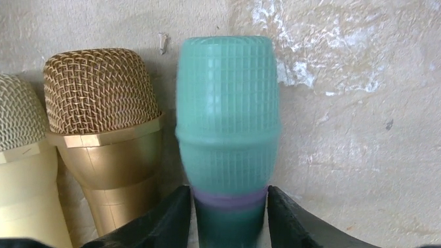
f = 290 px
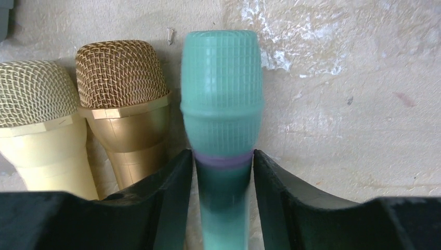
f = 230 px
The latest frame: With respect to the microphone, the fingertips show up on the right side of the frame.
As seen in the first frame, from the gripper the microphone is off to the left.
